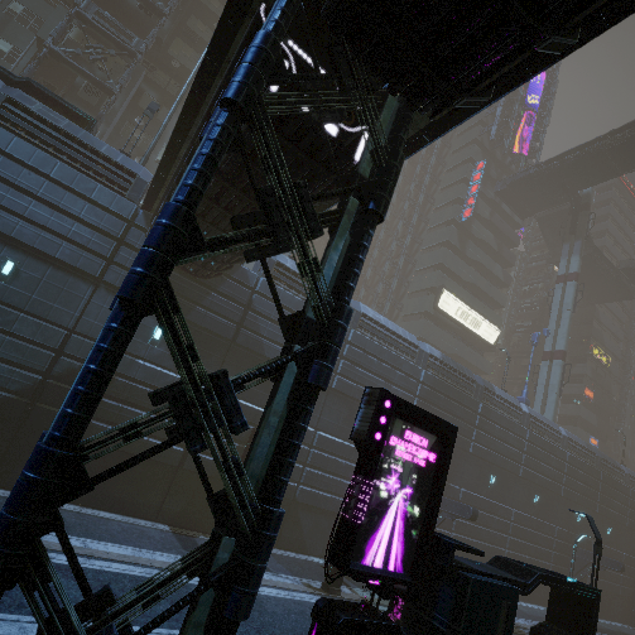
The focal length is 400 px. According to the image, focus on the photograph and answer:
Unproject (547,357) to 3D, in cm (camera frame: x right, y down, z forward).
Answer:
(2327, 417, 4011)

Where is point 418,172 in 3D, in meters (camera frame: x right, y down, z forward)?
(13.35, -18.92, 53.95)

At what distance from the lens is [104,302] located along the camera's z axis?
55.1ft

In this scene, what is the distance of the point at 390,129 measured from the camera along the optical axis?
24.5 ft

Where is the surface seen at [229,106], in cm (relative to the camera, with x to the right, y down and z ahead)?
(-117, -280, 561)

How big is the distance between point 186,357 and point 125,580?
920cm

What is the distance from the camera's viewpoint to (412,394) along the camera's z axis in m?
24.8

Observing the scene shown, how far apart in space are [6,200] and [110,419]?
900 centimetres

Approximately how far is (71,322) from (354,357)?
13.6m

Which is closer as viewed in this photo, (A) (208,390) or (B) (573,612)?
(A) (208,390)

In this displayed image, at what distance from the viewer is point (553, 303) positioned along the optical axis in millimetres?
42509

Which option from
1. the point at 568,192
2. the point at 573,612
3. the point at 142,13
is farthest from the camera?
the point at 568,192

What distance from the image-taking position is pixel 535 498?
3004 centimetres

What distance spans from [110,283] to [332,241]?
12.9 m

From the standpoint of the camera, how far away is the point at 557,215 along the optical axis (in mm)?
49610

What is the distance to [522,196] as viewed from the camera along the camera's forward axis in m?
48.8

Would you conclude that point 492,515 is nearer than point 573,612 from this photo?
No

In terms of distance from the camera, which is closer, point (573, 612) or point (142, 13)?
point (573, 612)

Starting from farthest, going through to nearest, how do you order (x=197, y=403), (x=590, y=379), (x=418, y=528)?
1. (x=590, y=379)
2. (x=418, y=528)
3. (x=197, y=403)

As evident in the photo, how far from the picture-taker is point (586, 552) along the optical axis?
100 ft

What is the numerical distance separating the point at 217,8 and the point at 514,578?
150ft

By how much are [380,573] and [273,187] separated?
6739mm

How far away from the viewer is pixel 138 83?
105ft
